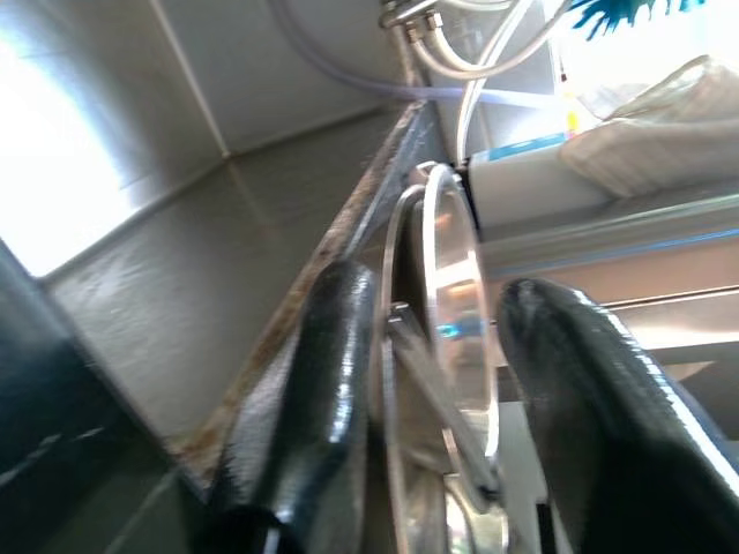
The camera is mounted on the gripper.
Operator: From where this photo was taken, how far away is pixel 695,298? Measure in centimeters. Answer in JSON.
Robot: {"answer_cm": 28.9}
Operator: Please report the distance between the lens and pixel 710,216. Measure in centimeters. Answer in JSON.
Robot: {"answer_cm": 29.0}
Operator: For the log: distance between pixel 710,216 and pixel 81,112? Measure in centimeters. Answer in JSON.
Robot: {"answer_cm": 46.1}
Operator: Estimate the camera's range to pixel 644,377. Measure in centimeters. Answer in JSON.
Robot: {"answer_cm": 6.2}
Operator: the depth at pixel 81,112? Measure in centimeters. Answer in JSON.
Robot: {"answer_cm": 36.2}
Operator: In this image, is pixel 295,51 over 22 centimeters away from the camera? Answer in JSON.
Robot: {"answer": true}
